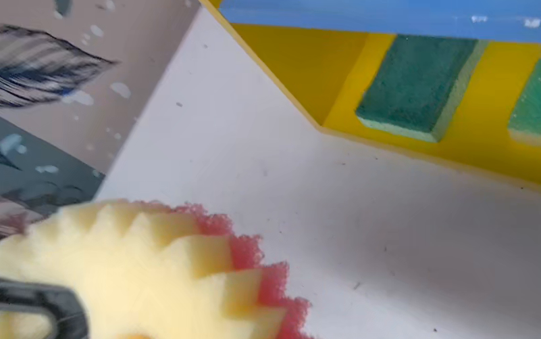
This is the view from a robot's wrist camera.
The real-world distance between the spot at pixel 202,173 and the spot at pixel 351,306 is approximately 10 in.
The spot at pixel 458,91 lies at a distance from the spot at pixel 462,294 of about 5 in.
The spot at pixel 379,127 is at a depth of 14 in.
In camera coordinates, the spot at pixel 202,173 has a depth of 20 in.
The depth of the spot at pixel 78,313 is 5 in.
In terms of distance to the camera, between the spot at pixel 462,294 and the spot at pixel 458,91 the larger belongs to the spot at pixel 458,91.
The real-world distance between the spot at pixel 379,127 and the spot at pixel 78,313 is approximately 11 in.
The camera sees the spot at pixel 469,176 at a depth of 12 in.
